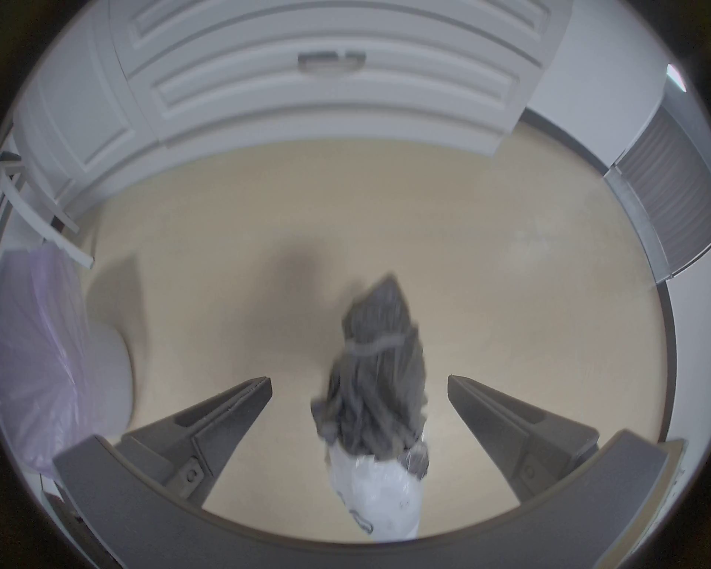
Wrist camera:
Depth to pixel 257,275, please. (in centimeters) Around 22.2 centimeters.
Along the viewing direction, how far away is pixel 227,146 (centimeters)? Maybe 32.0 centimeters.
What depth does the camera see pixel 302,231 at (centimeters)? Roughly 24.7 centimeters.
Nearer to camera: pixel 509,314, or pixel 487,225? It looks like pixel 509,314 is nearer.
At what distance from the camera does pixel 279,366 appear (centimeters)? Depth: 18.7 centimeters.
